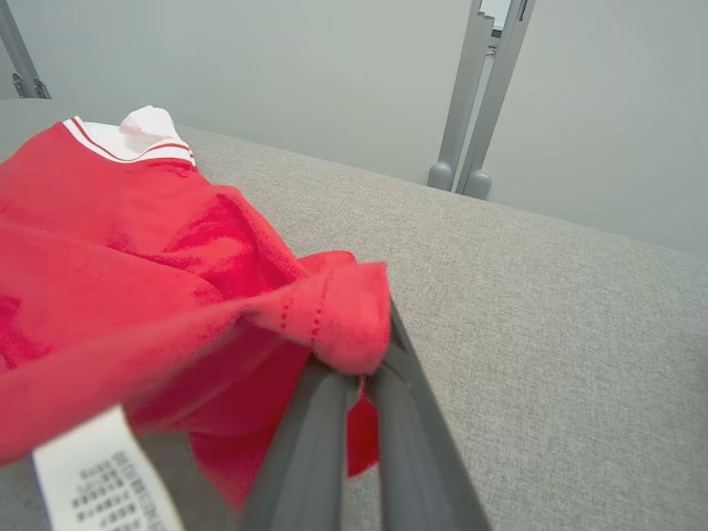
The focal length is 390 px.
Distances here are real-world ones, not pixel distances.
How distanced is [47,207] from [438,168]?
578 millimetres

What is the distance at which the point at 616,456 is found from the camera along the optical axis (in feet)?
0.662

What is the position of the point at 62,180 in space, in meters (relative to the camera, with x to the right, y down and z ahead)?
(-0.245, -0.072, 0.316)

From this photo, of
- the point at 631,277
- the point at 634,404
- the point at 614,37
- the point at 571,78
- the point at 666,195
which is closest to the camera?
the point at 634,404

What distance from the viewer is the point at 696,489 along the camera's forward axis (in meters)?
0.192

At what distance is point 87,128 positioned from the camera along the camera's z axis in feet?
1.209

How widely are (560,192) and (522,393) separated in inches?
21.20

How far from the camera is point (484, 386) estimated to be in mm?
225

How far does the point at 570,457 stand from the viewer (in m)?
0.200

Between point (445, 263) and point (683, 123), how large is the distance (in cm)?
49.6

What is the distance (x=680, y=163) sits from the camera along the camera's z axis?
1.849 feet

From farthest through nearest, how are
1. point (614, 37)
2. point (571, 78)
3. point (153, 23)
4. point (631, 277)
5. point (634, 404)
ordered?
point (153, 23), point (571, 78), point (614, 37), point (631, 277), point (634, 404)

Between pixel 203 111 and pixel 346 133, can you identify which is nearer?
pixel 346 133

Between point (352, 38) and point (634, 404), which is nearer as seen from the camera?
point (634, 404)

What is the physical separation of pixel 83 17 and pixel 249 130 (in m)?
0.404

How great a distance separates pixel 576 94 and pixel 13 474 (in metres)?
0.708

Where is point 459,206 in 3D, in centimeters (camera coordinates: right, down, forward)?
(10.4, -5.7, 38.2)

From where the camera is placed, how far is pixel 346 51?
626 millimetres

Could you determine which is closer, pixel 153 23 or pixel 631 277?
pixel 631 277

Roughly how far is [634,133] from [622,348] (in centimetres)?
46.0

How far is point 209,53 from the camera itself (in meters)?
0.711

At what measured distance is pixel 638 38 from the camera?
0.490 meters

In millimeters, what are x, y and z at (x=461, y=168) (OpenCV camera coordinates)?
(193, -173, 692)
